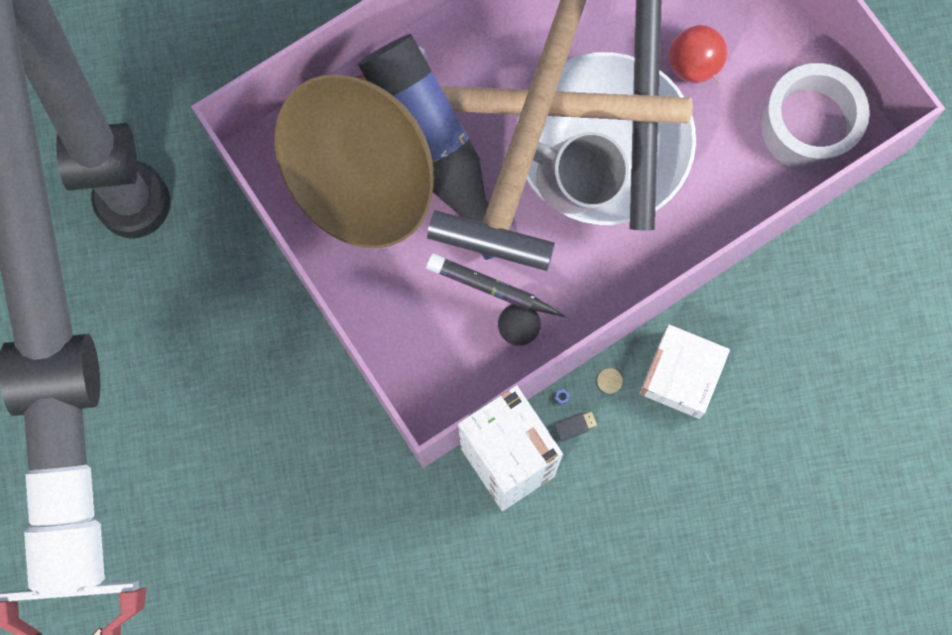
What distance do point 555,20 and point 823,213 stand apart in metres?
0.339

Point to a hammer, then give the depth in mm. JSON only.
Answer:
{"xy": [518, 162], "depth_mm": 1462}

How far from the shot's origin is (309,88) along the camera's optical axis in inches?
60.66

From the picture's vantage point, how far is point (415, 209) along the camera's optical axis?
5.123 ft

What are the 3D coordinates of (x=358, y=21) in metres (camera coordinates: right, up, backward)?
(-0.116, 0.292, -1.591)

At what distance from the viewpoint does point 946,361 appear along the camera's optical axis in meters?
1.610

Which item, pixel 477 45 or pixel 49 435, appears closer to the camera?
pixel 49 435

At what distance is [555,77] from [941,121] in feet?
1.395

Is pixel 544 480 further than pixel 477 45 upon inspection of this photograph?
No

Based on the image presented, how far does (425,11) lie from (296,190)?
24.1cm

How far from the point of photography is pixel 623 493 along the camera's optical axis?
1.586m

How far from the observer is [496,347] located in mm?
1614

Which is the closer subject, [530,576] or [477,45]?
[530,576]

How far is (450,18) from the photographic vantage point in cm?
168.6

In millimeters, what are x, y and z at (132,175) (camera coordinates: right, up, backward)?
(-318, 132, -1490)

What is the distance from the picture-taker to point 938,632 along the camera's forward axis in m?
1.556

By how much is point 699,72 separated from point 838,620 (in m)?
0.558

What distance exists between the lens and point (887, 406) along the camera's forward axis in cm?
160.1

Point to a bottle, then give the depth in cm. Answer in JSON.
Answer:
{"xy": [435, 123], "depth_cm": 155.2}
